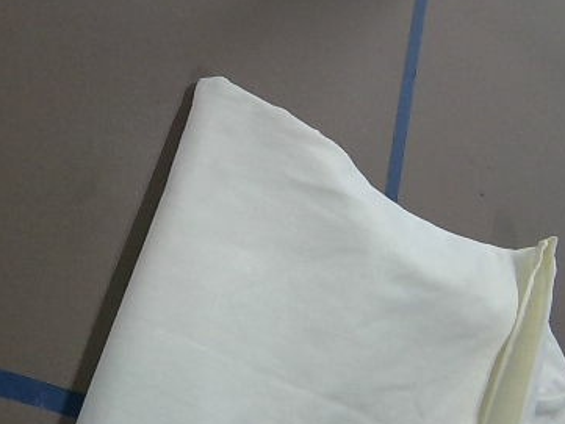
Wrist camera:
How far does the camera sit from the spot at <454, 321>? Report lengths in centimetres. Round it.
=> 44 centimetres
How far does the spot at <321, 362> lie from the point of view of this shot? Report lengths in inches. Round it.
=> 15 inches
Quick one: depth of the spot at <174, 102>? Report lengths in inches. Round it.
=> 14 inches
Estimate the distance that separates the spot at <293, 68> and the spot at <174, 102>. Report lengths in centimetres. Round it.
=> 8 centimetres
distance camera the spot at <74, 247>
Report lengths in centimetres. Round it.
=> 31 centimetres
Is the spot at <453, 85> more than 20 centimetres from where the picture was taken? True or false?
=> true
